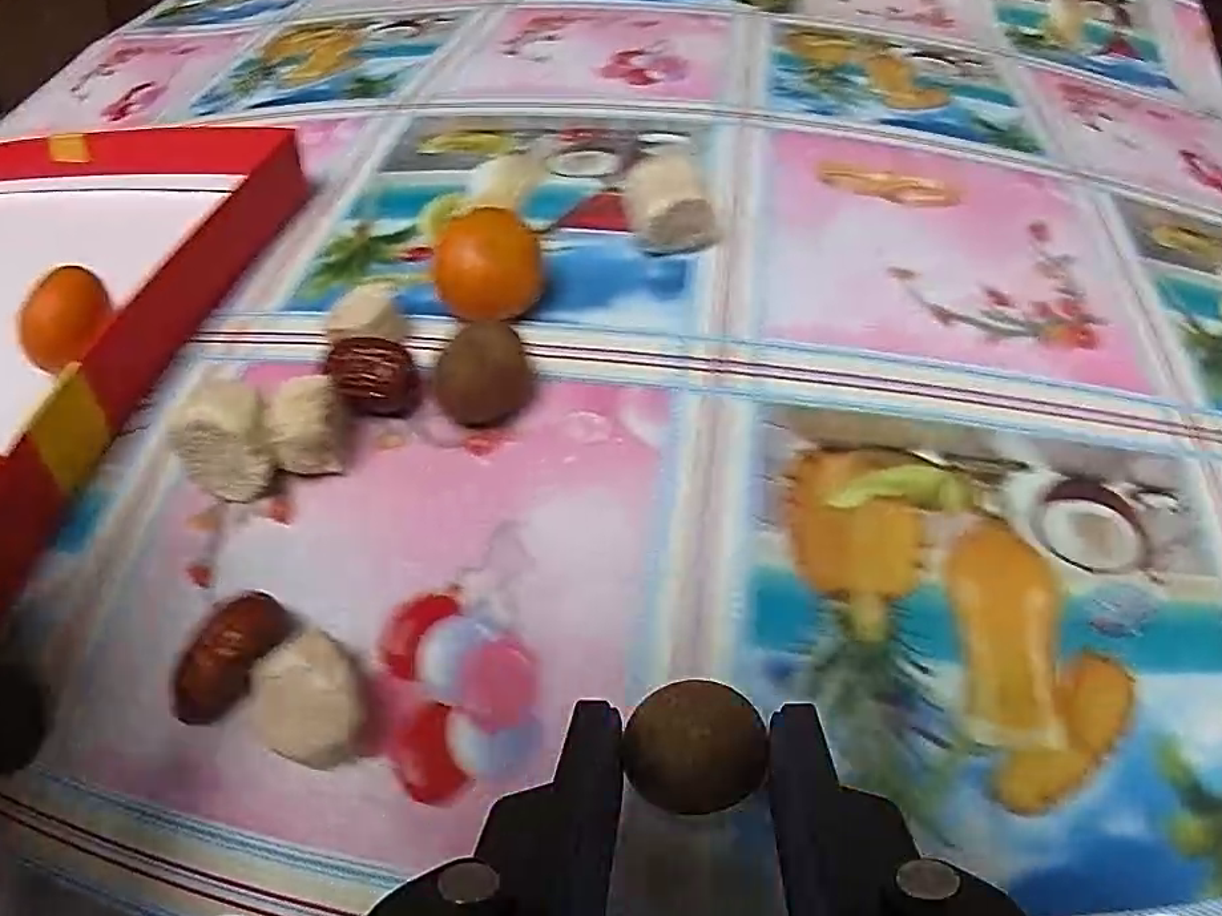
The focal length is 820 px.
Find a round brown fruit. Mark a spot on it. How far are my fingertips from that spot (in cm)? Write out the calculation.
Where the fingertips would meet: pixel (694, 737), depth ~ 12.9 cm
Round brown fruit: pixel (693, 742), depth ~ 12.2 cm
Forward = object depth - fingertip depth = 12.2 - 12.9 = -0.7 cm
Right of the fingertips ~ 0.0 cm
Down from the fingertips ~ -0.1 cm
Straight-line distance = sqrt(forward**2 + right**2 + down**2) = sqrt((-0.7)**2 + 0.0**2 + (-0.1)**2) = 0.7 cm
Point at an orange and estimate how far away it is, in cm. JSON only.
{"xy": [486, 262], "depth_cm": 20.2}
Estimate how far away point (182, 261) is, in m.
0.20
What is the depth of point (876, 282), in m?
0.24
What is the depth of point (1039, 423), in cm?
20.7
